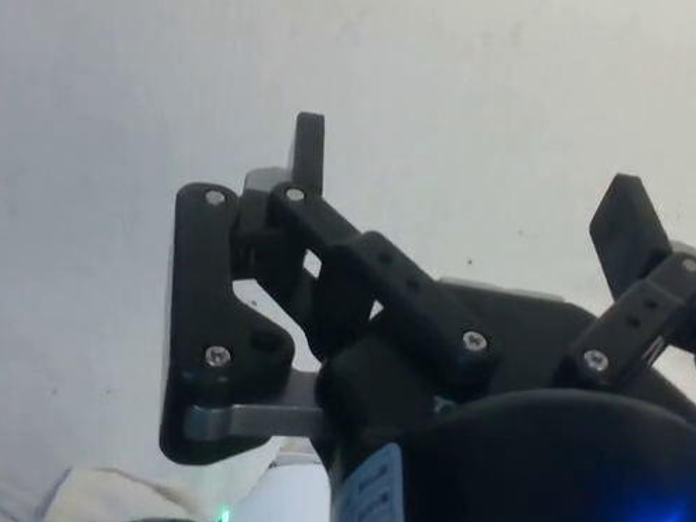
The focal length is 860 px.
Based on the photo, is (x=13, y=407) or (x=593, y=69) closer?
(x=593, y=69)

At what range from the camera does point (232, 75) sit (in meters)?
0.515

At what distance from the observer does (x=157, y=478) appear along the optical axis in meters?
0.796

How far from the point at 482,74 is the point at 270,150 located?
0.461 feet

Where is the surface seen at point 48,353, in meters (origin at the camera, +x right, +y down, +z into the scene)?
(-0.234, 0.073, 0.675)

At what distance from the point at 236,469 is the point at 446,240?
30.4cm

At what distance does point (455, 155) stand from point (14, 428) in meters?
0.449

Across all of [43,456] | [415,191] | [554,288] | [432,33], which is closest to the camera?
[432,33]

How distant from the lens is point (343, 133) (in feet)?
1.790

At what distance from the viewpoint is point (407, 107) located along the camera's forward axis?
1.754 feet

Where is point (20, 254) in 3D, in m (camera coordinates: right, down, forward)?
(-0.229, -0.004, 0.605)

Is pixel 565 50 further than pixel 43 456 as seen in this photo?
No

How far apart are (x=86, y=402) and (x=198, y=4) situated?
375 mm

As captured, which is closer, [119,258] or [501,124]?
[501,124]

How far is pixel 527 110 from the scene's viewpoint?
0.539 metres

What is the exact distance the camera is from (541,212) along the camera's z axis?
595mm

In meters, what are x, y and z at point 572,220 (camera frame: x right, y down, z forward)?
(0.157, -0.028, 0.602)

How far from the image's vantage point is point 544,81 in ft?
1.725

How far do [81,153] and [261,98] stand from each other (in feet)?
0.403

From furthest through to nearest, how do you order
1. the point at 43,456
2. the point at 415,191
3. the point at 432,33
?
1. the point at 43,456
2. the point at 415,191
3. the point at 432,33

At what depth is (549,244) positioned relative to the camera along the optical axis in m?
0.616

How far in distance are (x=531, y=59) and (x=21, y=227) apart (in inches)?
13.86

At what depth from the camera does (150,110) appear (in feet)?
1.738
